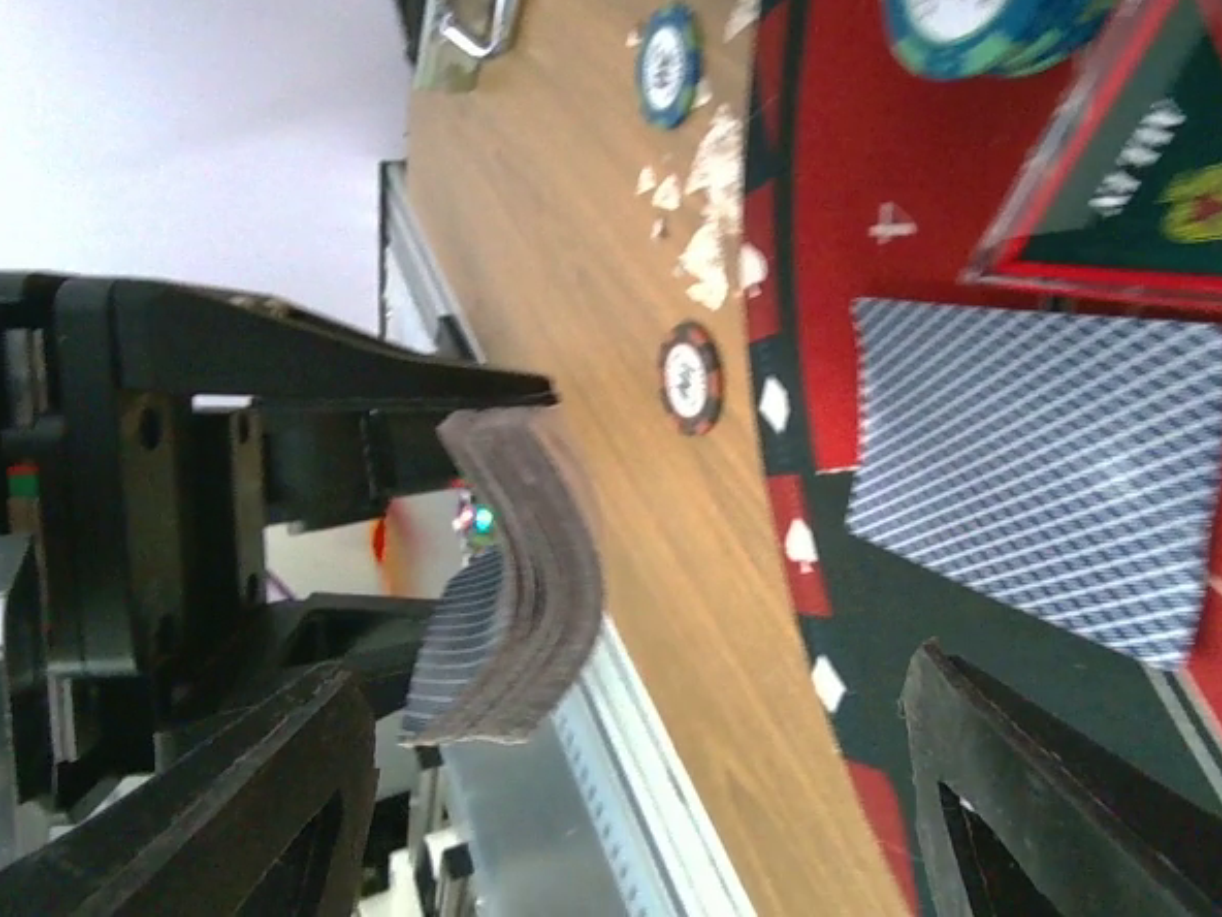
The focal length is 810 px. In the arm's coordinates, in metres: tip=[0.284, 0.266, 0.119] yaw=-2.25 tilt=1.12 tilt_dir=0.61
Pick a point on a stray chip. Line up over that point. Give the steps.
Stray chip: pixel (690, 360)
Where the gripper would land: (1162, 553)
Offset right in the image ≈ -0.165 m
Offset up in the image ≈ 0.016 m
Image right, in the arm's axes = (cos(yaw), sin(yaw)) = (cos(-2.25), sin(-2.25)) = (-0.628, -0.778)
Image up, in the arm's axes = (-sin(yaw), cos(yaw)) = (0.778, -0.628)
Move = offset right × image right + offset up × image up = -0.165 × (-0.628, -0.778) + 0.016 × (0.778, -0.628) = (0.116, 0.118) m
New position = tip + move = (0.284, 0.266) + (0.116, 0.118) = (0.400, 0.384) m
Distance to move = √(0.116² + 0.118²) = 0.165 m
Already lined up (within 0.02 m)? 0.165 ≥ 0.02, so no
